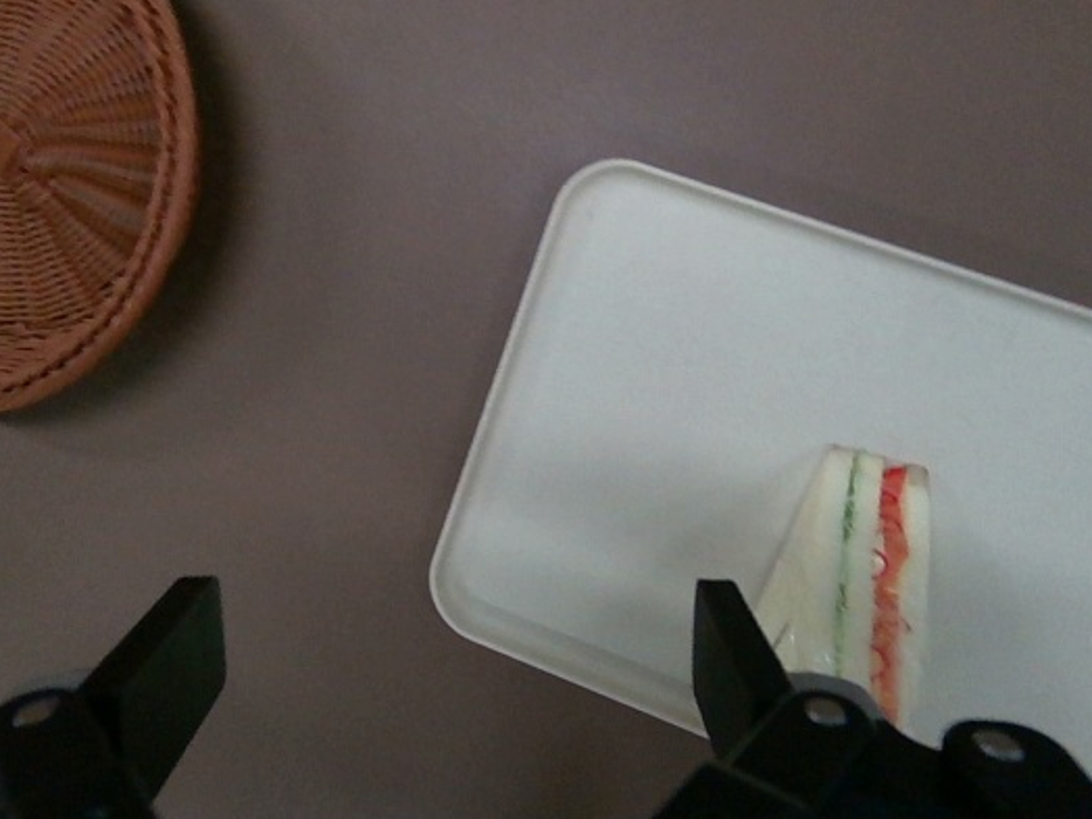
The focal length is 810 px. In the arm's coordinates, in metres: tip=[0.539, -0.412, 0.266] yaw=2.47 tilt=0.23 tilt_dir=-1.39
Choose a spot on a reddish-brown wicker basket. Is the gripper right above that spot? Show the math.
Reddish-brown wicker basket: pixel (26, 157)
Where the gripper would land: (587, 419)
Error right in the picture ≈ -0.320 m
Error up in the picture ≈ 0.150 m
Picture right, in the arm's axes = (cos(yaw), sin(yaw)) = (cos(2.47), sin(2.47)) = (-0.783, 0.622)
Picture up, in the arm's axes = (-sin(yaw), cos(yaw)) = (-0.622, -0.783)
Move = error right * picture right + error up * picture up = -0.320 * (-0.783, 0.622) + 0.150 * (-0.622, -0.783) = (0.157, -0.316) m
Target = tip + move = (0.539, -0.412) + (0.157, -0.316) = (0.696, -0.728) m
Length of the move = sqrt(0.157^2 + (-0.316)^2) = 0.353 m
Lined up (within 0.02 m)? 0.353 >= 0.02, so no
